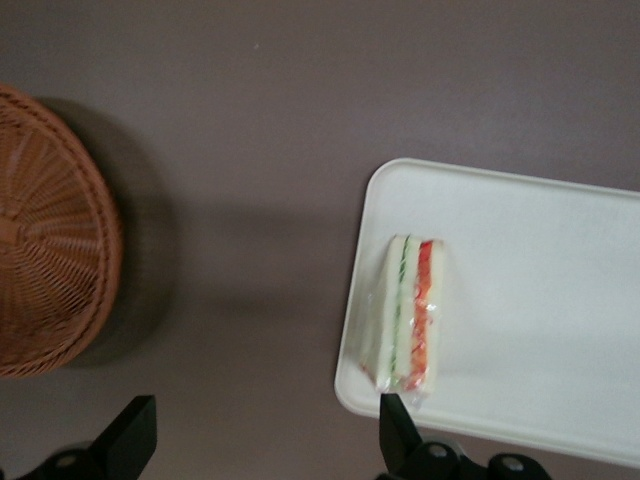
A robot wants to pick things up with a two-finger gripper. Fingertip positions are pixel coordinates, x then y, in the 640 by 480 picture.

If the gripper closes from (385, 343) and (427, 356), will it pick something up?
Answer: No

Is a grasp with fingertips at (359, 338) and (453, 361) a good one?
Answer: Yes

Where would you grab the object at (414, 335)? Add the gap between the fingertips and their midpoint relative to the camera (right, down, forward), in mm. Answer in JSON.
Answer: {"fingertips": [[359, 334], [456, 352]], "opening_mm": 84, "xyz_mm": [73, 85, 334]}

